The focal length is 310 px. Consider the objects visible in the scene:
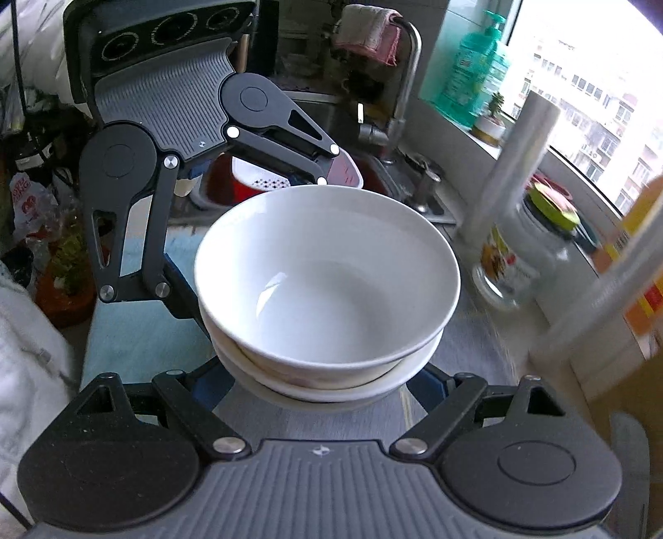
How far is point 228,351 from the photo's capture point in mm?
102

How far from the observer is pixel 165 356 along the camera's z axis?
23.1cm

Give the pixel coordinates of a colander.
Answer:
(265,178)

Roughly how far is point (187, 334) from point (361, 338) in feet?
0.586

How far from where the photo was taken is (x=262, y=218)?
0.143 m

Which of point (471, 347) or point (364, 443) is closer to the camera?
point (364, 443)

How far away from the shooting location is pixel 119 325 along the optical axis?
0.238 m

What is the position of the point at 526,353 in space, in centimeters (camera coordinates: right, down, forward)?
(25.0, 8.2, 30.9)

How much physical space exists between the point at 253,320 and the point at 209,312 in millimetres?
41

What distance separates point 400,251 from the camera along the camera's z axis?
0.142m

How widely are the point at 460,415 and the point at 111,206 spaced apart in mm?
154

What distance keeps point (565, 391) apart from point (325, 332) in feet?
1.171

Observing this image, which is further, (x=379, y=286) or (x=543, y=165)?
(x=543, y=165)

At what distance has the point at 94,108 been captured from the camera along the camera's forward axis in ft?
0.323

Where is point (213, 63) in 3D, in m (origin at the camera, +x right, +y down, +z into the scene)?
(-0.060, -0.124, 0.130)

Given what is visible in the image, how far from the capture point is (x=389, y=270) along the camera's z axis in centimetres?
14.6

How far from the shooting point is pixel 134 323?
0.243 m

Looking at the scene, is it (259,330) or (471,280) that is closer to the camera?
(259,330)
